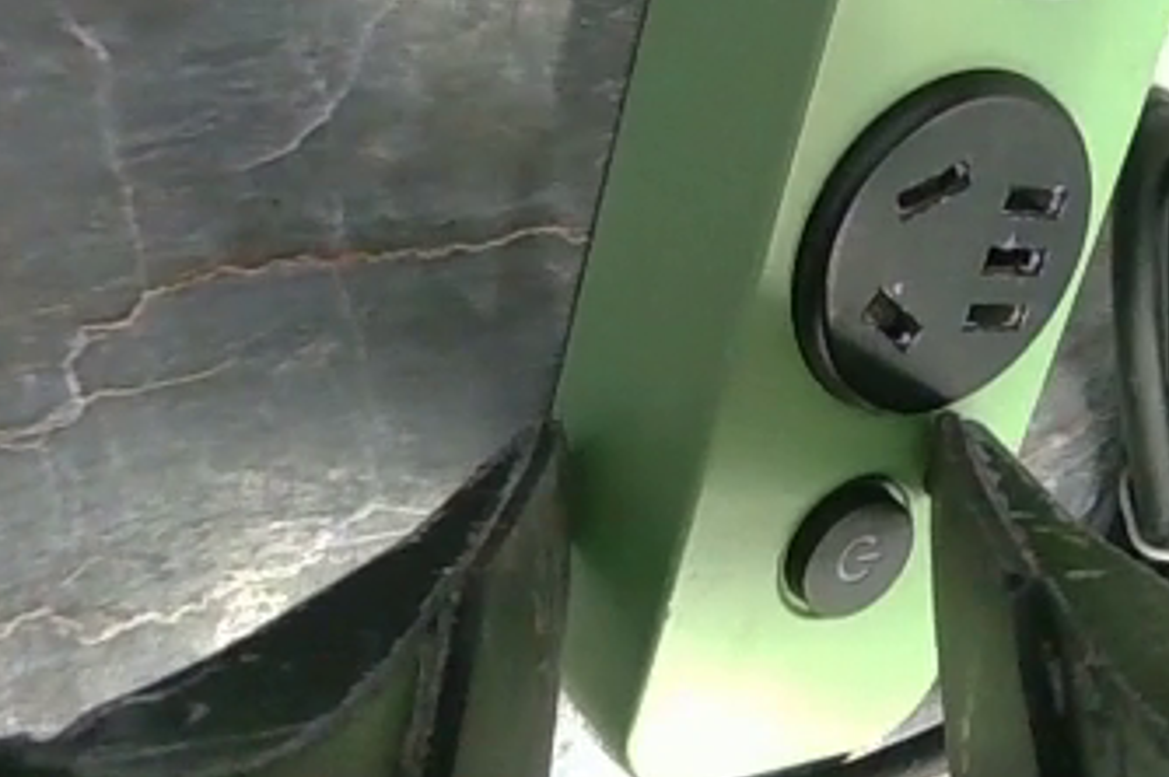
Prompt: Which way, left or right, is the correct direction to pan the camera to centre the green power strip?
Response: right

Prompt: Turned upside down by a half turn, would the image show the green power strip in its left half?
Response: yes

